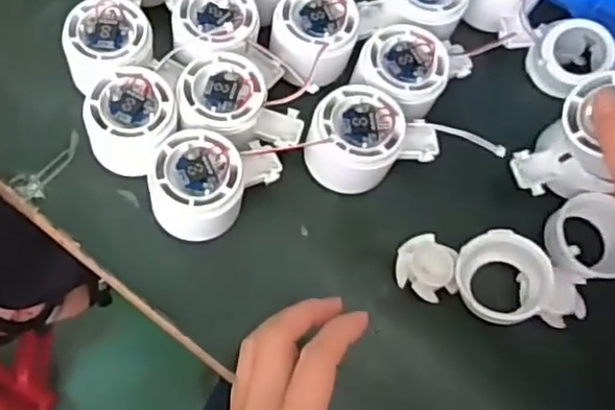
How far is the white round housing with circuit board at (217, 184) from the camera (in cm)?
42.9
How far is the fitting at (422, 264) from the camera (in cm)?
42.5
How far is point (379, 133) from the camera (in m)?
0.419
